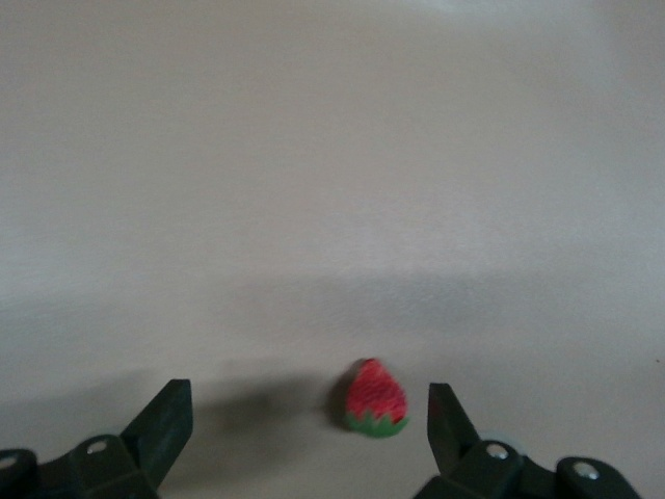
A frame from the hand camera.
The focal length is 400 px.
The Euclidean distance from the gripper fingertips to the red strawberry at (375, 397) is 4 cm.
